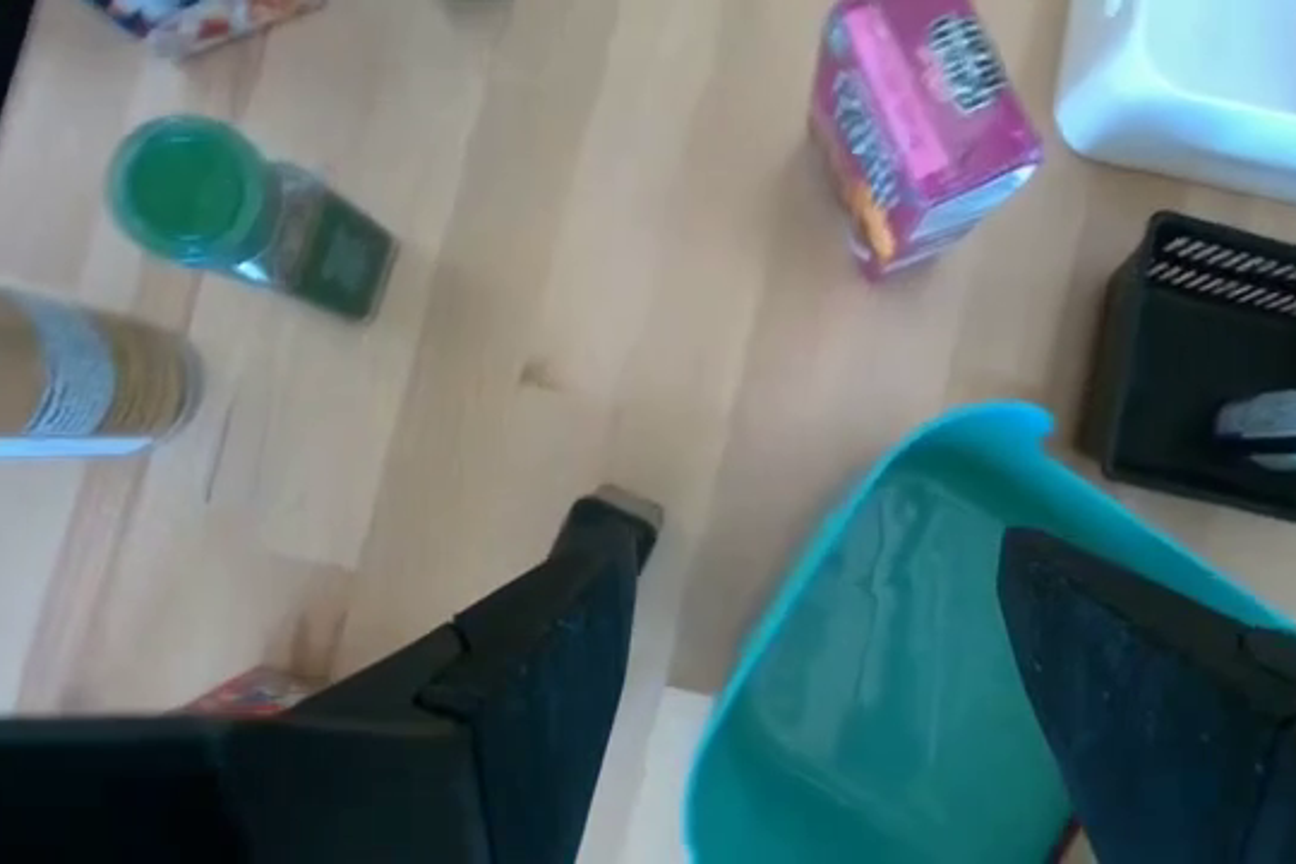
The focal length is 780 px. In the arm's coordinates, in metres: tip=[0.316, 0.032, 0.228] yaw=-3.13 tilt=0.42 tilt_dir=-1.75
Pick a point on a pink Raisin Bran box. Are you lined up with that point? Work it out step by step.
Pink Raisin Bran box: pixel (918, 121)
Where the gripper would land: (732, 497)
Gap right in the image ≈ 0.049 m
Gap up in the image ≈ 0.117 m
Image right, in the arm's axes = (cos(yaw), sin(yaw)) = (cos(-3.13), sin(-3.13)) = (-1.000, -0.012)
Image up, in the arm's axes = (-sin(yaw), cos(yaw)) = (0.012, -1.000)
Move = gap right × image right + gap up × image up = 0.049 × (-1.000, -0.012) + 0.117 × (0.012, -1.000) = (-0.048, -0.118) m
Target = tip + move = (0.316, 0.032) + (-0.048, -0.118) = (0.268, -0.086) m
Distance to move = √((-0.048)² + (-0.118)²) = 0.127 m
Lined up (within 0.02 m)? 0.127 ≥ 0.02, so no
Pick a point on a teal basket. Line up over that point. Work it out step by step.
Teal basket: pixel (877, 759)
Where the gripper would land: (732, 497)
Gap right in the image ≈ 0.065 m
Gap up in the image ≈ -0.117 m
Image right, in the arm's axes = (cos(yaw), sin(yaw)) = (cos(-3.13), sin(-3.13)) = (-1.000, -0.012)
Image up, in the arm's axes = (-sin(yaw), cos(yaw)) = (0.012, -1.000)
Move = gap right × image right + gap up × image up = 0.065 × (-1.000, -0.012) + (-0.117) × (0.012, -1.000) = (-0.066, 0.116) m
Target = tip + move = (0.316, 0.032) + (-0.066, 0.116) = (0.250, 0.148) m
Distance to move = √((-0.066)² + 0.116²) = 0.133 m
Already lined up (within 0.02 m)? 0.133 ≥ 0.02, so no
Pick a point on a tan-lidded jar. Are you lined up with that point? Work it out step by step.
Tan-lidded jar: pixel (92, 373)
Where the gripper would land: (732, 497)
Gap right in the image ≈ -0.225 m
Gap up in the image ≈ 0.047 m
Image right, in the arm's axes = (cos(yaw), sin(yaw)) = (cos(-3.13), sin(-3.13)) = (-1.000, -0.012)
Image up, in the arm's axes = (-sin(yaw), cos(yaw)) = (0.012, -1.000)
Move = gap right × image right + gap up × image up = -0.225 × (-1.000, -0.012) + 0.047 × (0.012, -1.000) = (0.226, -0.044) m
Target = tip + move = (0.316, 0.032) + (0.226, -0.044) = (0.542, -0.012) m
Distance to move = √(0.226² + (-0.044)²) = 0.230 m
Lined up (within 0.02 m)? 0.230 ≥ 0.02, so no
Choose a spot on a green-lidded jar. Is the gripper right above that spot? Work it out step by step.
Green-lidded jar: pixel (224, 212)
Where the gripper would land: (732, 497)
Gap right in the image ≈ -0.158 m
Gap up in the image ≈ 0.090 m
Image right, in the arm's axes = (cos(yaw), sin(yaw)) = (cos(-3.13), sin(-3.13)) = (-1.000, -0.012)
Image up, in the arm's axes = (-sin(yaw), cos(yaw)) = (0.012, -1.000)
Move = gap right × image right + gap up × image up = -0.158 × (-1.000, -0.012) + 0.090 × (0.012, -1.000) = (0.159, -0.088) m
Target = tip + move = (0.316, 0.032) + (0.159, -0.088) = (0.475, -0.056) m
Distance to move = √(0.159² + (-0.088)²) = 0.182 m
Lined up (within 0.02 m)? 0.182 ≥ 0.02, so no
